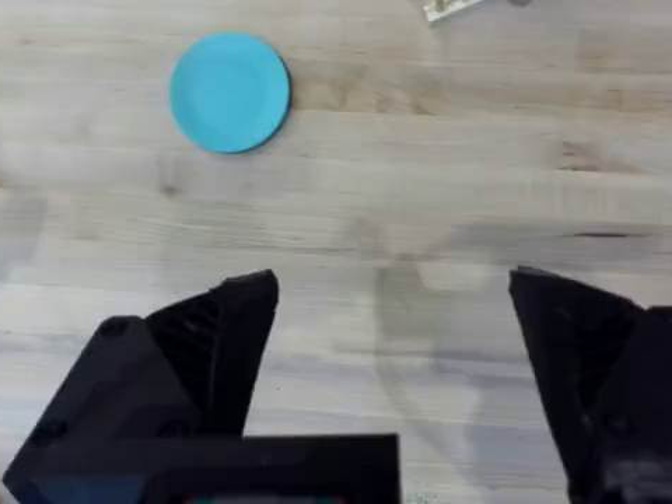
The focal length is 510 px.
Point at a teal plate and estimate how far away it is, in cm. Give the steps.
Location: (230, 91)
Endpoints: (171, 93), (289, 93)
Apparent span = 289 - 171 = 118 px
Physical span ≈ 11.3 cm
Depth = focal length * physical span / apparent span = 510 * 11.3 / 118 = 48.8 cm
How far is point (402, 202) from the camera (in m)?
0.477
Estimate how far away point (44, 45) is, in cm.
50.2
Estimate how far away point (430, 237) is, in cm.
47.5
